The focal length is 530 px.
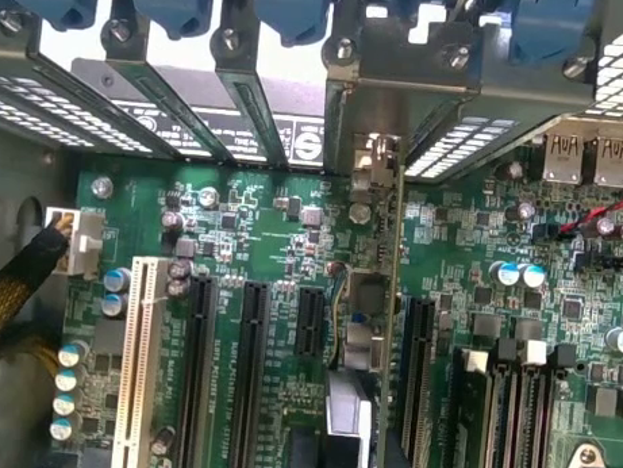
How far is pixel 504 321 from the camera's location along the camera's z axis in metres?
0.203

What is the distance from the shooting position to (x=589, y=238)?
0.663 feet

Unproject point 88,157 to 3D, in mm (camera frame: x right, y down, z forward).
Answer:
(-87, -30, 206)

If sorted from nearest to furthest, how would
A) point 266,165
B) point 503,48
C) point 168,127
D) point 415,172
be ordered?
point 503,48 < point 168,127 < point 415,172 < point 266,165

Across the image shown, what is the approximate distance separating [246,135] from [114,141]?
0.165 ft

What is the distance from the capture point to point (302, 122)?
0.453 feet

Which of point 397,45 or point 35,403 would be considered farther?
point 35,403

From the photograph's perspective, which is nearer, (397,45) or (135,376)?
(397,45)

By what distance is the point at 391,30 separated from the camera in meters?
0.095

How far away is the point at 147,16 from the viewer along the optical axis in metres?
0.088

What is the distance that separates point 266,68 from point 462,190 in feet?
0.410

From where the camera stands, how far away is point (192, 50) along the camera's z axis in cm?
9.9

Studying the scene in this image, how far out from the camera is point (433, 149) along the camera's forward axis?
0.144 m

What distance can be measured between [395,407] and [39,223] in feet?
0.491

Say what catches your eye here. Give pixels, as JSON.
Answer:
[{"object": "gpu", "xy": [372, 302]}]

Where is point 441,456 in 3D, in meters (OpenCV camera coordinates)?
(0.049, 0.084, 0.200)

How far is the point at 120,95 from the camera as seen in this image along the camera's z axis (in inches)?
4.93

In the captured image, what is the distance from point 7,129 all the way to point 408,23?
13.2 cm
